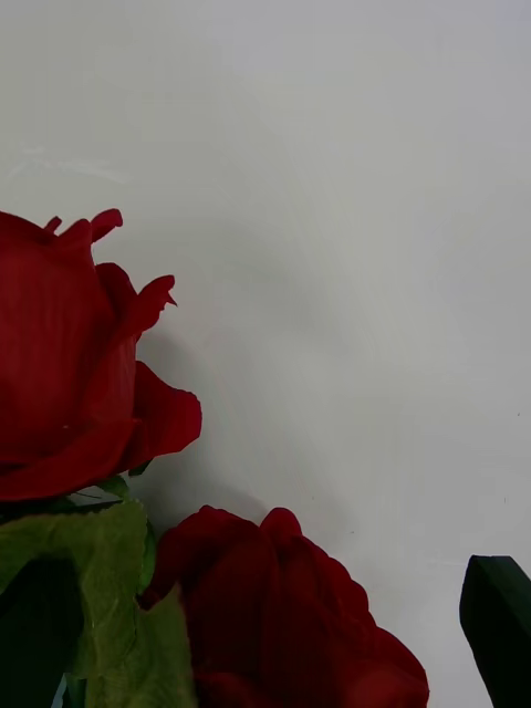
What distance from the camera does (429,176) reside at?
0.165 meters

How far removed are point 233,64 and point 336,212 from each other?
0.061 m

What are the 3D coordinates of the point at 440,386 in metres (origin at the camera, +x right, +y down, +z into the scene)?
(0.071, 0.012, 0.169)

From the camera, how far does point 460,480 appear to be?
173 millimetres

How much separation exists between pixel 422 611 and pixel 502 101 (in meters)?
0.206

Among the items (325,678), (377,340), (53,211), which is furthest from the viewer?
(377,340)

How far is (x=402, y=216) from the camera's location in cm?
16.3

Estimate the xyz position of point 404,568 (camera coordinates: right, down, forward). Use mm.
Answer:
(56, 83, 168)

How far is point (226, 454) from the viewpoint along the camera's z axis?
14.9 centimetres

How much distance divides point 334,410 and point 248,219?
0.244 ft

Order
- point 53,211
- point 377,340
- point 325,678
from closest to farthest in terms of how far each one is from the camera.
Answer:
point 325,678, point 53,211, point 377,340

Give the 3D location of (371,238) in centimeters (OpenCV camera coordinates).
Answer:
(4.1, -4.3, 16.0)

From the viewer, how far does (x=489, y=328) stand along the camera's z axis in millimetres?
174

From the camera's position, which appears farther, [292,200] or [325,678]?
[292,200]

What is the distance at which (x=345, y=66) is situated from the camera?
0.156m

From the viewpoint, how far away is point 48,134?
5.22 inches

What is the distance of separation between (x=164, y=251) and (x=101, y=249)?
0.020 meters

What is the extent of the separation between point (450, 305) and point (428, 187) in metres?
0.046

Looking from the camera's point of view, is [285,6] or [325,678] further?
[285,6]

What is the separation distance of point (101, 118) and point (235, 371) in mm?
91

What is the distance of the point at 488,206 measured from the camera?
0.172m

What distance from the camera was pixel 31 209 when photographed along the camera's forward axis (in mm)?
132

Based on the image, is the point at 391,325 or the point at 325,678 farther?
the point at 391,325
